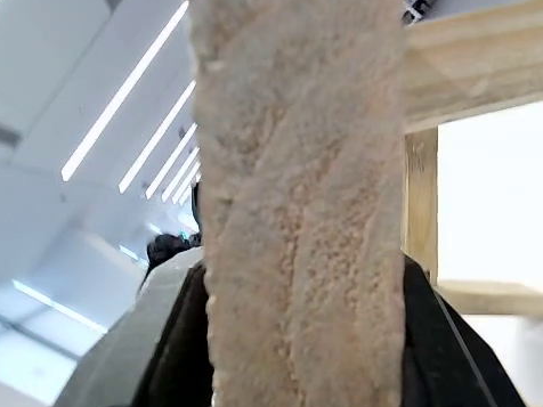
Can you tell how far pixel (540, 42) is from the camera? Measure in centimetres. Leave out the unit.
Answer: 10.0
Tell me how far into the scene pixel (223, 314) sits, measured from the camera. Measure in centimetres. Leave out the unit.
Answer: 5.8
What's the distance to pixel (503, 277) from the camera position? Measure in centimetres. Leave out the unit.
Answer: 30.7
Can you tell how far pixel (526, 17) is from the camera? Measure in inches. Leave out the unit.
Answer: 4.0
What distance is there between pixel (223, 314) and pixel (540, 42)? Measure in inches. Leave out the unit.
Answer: 4.5
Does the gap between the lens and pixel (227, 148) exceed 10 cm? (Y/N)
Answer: N
